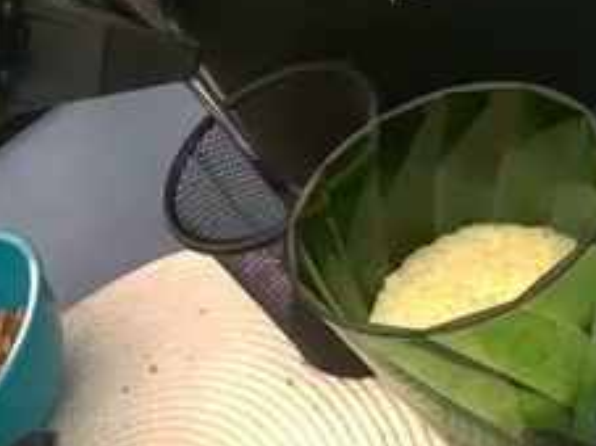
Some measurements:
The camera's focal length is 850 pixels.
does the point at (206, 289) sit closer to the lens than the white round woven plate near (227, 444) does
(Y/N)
N
